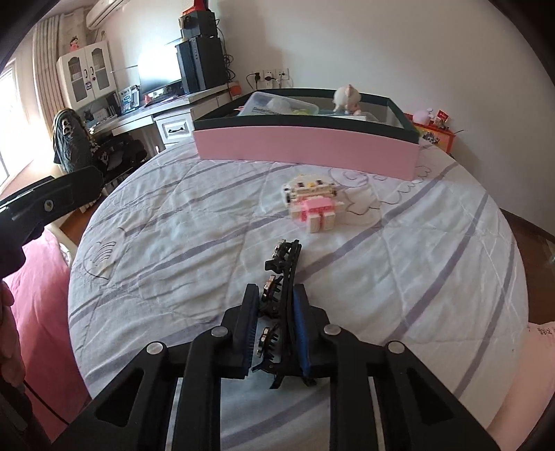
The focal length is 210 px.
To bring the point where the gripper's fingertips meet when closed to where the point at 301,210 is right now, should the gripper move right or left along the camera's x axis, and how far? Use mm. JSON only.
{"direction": "right", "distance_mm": 20}

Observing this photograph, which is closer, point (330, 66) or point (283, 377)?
point (283, 377)

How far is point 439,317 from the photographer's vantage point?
97 mm

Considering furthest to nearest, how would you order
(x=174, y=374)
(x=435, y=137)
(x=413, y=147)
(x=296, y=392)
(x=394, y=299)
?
(x=435, y=137)
(x=413, y=147)
(x=394, y=299)
(x=296, y=392)
(x=174, y=374)

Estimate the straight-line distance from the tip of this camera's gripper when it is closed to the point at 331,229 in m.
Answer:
0.068

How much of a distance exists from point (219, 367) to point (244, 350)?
11 mm

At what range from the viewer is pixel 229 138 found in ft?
0.801

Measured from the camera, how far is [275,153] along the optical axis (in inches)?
9.50

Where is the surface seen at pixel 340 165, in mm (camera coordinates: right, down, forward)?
(75, -82, 224)

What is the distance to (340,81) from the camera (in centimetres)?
100.8

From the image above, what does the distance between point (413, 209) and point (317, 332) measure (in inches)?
6.11

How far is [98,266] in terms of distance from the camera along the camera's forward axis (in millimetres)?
151

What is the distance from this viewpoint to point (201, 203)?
0.650 ft

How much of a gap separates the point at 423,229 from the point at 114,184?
2.081 m

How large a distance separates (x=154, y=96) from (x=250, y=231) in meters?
2.013

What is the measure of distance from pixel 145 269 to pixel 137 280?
0.011 m

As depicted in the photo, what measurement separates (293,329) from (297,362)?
0.017 meters

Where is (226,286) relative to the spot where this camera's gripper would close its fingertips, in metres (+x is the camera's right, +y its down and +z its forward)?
(-0.031, -0.005, 0.003)

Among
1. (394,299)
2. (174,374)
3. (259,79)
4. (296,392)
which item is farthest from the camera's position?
(259,79)

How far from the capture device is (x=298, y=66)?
101.5cm

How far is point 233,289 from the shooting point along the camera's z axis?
5.15 inches

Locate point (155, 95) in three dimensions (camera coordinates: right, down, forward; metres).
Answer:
(-1.044, -1.256, 1.358)

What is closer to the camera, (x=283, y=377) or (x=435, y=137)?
(x=283, y=377)

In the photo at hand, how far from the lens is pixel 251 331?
8.0cm

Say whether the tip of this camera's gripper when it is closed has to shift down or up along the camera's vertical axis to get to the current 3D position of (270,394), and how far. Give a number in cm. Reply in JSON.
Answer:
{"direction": "down", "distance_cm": 4.0}

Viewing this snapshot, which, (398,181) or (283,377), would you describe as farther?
(398,181)

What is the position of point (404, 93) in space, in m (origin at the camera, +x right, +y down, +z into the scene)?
(0.804, -0.885, 0.902)
